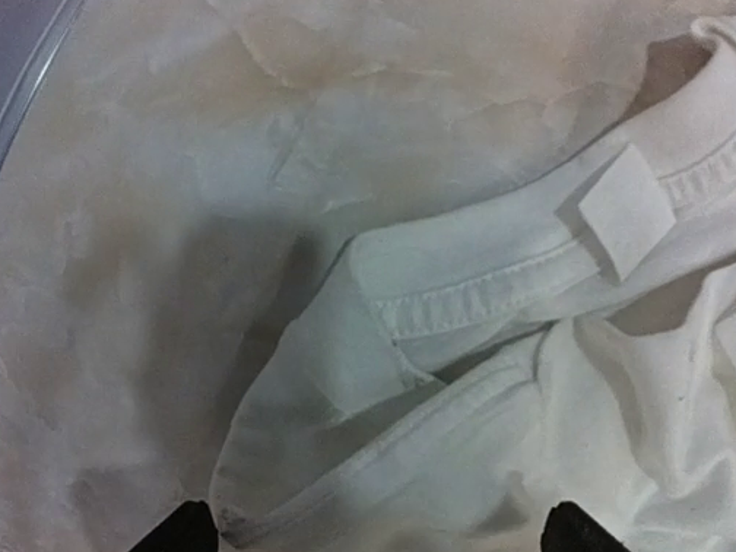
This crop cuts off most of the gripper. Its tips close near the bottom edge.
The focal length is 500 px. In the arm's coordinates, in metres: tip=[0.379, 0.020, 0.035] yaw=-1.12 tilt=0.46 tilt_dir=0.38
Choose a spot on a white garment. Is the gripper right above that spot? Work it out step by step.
White garment: at (415, 427)
Spot straight below the gripper: (376, 499)
Offset right in the picture ≈ 0.008 m
Offset up in the picture ≈ 0.019 m
Picture right, in the arm's axes = (cos(yaw), sin(yaw)) = (cos(-1.12), sin(-1.12)) = (0.436, -0.900)
Picture up, in the arm's axes = (-sin(yaw), cos(yaw)) = (0.900, 0.436)
Move = offset right × picture right + offset up × picture up = 0.008 × (0.436, -0.900) + 0.019 × (0.900, 0.436) = (0.021, 0.001) m
New position = tip + move = (0.379, 0.020) + (0.021, 0.001) = (0.400, 0.021) m
Length of the move = √(0.021² + 0.001²) = 0.021 m
Lined up (within 0.02 m)? 0.021 ≥ 0.02, so no
